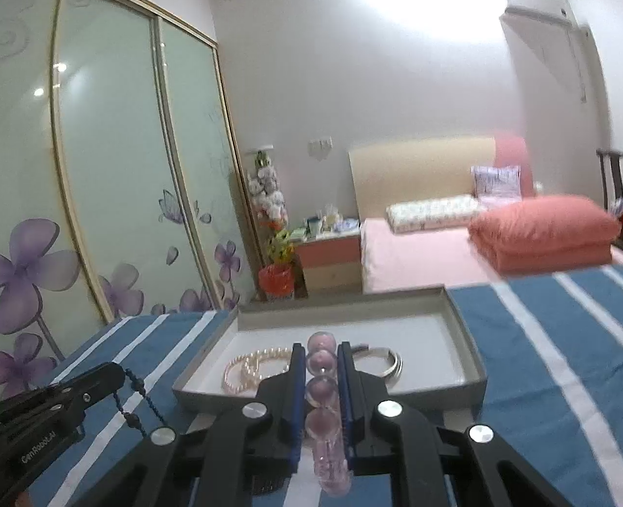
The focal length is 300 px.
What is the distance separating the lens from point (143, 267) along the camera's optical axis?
4.002ft

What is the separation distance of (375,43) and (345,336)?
7.753 ft

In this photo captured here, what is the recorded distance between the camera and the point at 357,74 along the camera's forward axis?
1.996 m

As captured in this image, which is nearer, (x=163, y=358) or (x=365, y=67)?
(x=163, y=358)

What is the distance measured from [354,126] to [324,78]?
46.3 centimetres

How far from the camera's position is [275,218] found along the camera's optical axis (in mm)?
2213

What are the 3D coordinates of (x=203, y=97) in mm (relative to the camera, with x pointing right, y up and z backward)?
(-777, 1133, -1859)

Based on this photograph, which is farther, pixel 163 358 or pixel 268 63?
pixel 268 63

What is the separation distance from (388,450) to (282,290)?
207.5cm

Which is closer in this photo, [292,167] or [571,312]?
[571,312]

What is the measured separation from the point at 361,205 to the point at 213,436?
223.6 cm

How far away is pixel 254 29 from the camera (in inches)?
78.00

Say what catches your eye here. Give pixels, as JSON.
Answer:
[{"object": "dark bead strand", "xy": [132, 420]}]

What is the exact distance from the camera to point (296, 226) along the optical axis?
7.907 ft

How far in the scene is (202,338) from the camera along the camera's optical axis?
461 millimetres

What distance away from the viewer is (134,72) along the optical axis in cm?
116.3

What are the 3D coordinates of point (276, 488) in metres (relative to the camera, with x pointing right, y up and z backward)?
(-0.030, -0.186, -0.185)

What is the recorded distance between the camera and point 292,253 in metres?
2.269
